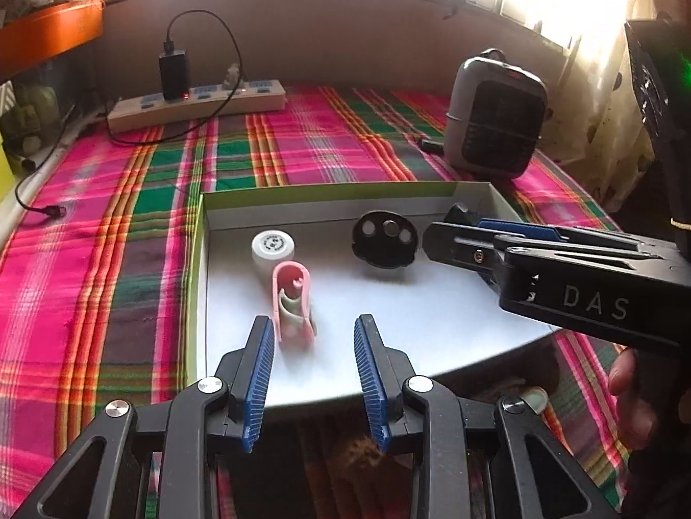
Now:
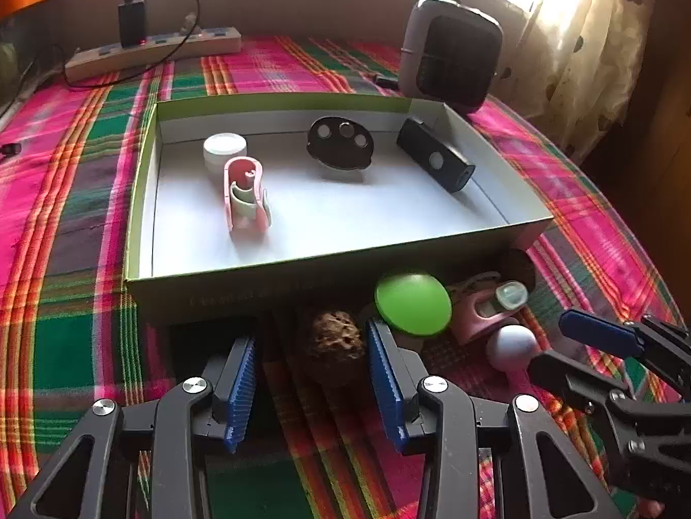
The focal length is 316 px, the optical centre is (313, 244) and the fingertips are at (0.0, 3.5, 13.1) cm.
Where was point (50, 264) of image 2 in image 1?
[105, 352]
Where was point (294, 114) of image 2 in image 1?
[340, 204]
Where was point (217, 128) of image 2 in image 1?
[264, 219]
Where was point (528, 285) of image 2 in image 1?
[551, 386]
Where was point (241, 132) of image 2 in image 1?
[288, 222]
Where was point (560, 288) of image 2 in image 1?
[584, 376]
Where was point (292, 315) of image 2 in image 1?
[332, 424]
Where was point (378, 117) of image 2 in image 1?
[423, 202]
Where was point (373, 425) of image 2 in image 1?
[392, 515]
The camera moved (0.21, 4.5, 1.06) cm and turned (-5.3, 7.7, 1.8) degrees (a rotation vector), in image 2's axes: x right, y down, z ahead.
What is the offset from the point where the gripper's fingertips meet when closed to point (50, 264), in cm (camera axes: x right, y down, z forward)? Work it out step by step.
Same point in image 1: (105, 352)
Lens distortion: too large to triangulate
Depth by eye ~ 13.0 cm
Right of the camera ~ -14.6 cm
Down from the camera ~ 1.1 cm
Offset = (right, down, depth) - fingertips = (-14.6, 1.1, 13.0) - (0.0, 3.5, 13.1) = (-14.6, -2.4, -0.1) cm
Between the fingers? no
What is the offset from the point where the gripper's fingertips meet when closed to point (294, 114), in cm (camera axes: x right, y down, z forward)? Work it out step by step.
Same point in image 1: (340, 204)
Lens distortion: too large to triangulate
Depth by eye ~ 22.1 cm
Right of the camera ~ -1.4 cm
Down from the camera ~ -9.7 cm
Offset = (right, down, depth) - fingertips = (-1.4, -9.7, 22.1) - (0.0, 3.5, 13.1) = (-1.4, -13.2, 9.0) cm
Between the fingers? no
